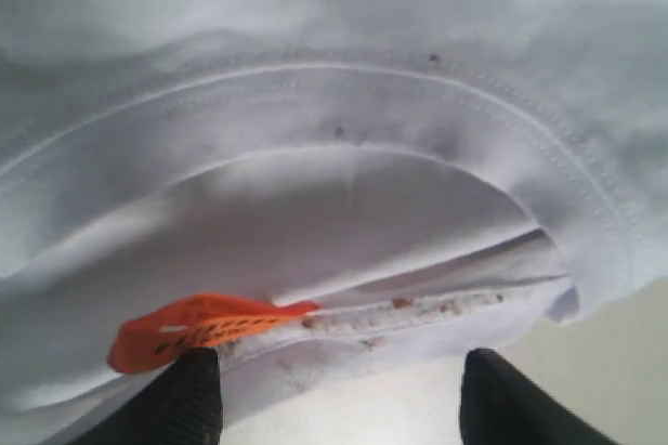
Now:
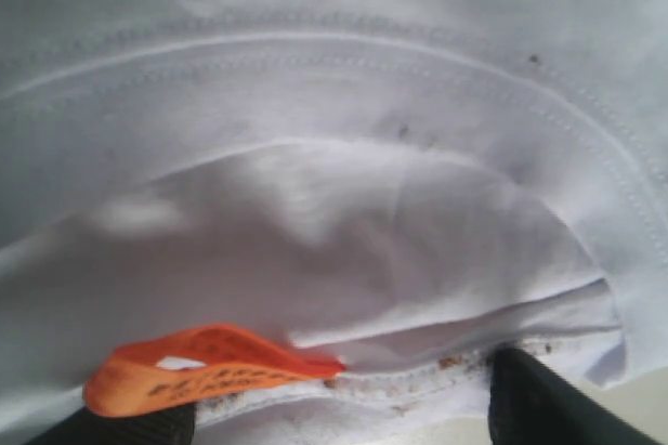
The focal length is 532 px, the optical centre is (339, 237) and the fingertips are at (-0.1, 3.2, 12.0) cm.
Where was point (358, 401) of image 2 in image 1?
[332, 336]
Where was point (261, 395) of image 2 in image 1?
[254, 344]
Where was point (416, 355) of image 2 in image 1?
[374, 294]
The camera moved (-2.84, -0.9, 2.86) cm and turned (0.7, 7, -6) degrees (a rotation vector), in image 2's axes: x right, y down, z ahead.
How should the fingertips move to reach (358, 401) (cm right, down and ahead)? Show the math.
Same point in image 1: (332, 336)
Lens distortion: small
With the camera's turn undone = (332, 336) rotated by (-0.7, -7, 6) degrees = (256, 339)
Parallax in x = 256 - 358 = -102 px
Pixels from centre = 256 - 339 = -83 px
Depth = (focal length * move right - pixels from centre * move ahead) / parallax = (532 * (-2.84) - (-83) * 2.86) / (-102) = (-1510.88 - (-237.38)) / (-102) = -1273.5 / (-102) = 12.5 cm
Right of the camera = (x - centre x) * depth / focal length = (358 - 339) * 12.5 / 532 = 0.4 cm
Down from the camera = (y - centre y) * depth / focal length = (401 - 237) * 12.5 / 532 = 3.9 cm
From the fingertips = (right, down, depth) - fingertips = (0.4, 3.9, 12.5) - (-0.1, 3.2, 12.0) = (0.5, 0.7, 0.5) cm
Is that point where the fingertips would close? yes
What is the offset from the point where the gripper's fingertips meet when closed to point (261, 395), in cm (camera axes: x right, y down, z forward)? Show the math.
Same point in image 1: (254, 344)
Lens distortion: small
With the camera's turn undone = (254, 344) rotated by (-0.7, -7, 6) degrees = (174, 341)
Parallax in x = 174 - 261 = -87 px
Pixels from centre = 174 - 339 = -165 px
Depth = (focal length * move right - pixels from centre * move ahead) / parallax = (532 * (-2.84) - (-165) * 2.86) / (-87) = (-1510.88 - (-471.9)) / (-87) = -1038.98 / (-87) = 11.9 cm
Right of the camera = (x - centre x) * depth / focal length = (261 - 339) * 11.9 / 532 = -1.7 cm
Down from the camera = (y - centre y) * depth / focal length = (395 - 237) * 11.9 / 532 = 3.5 cm
From the fingertips = (right, down, depth) - fingertips = (-1.7, 3.5, 11.9) - (-0.1, 3.2, 12.0) = (-1.6, 0.3, -0.1) cm
Is that point where the fingertips would close? yes
